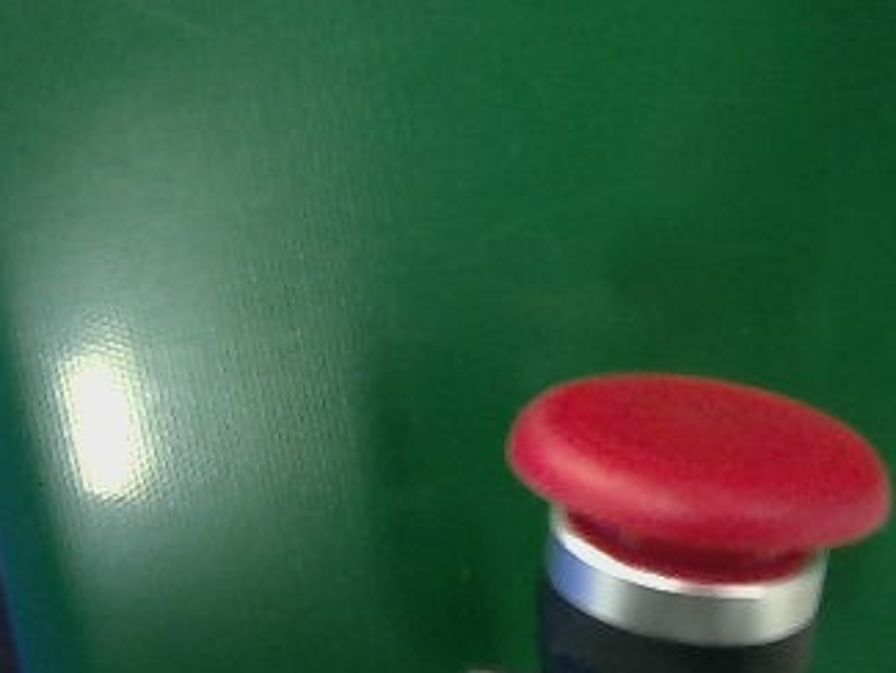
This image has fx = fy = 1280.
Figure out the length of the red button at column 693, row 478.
1.7 in
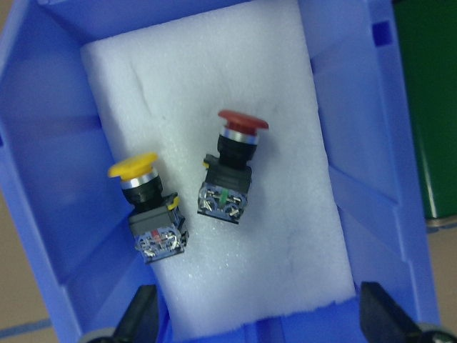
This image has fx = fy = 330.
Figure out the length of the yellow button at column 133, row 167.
1.4 in
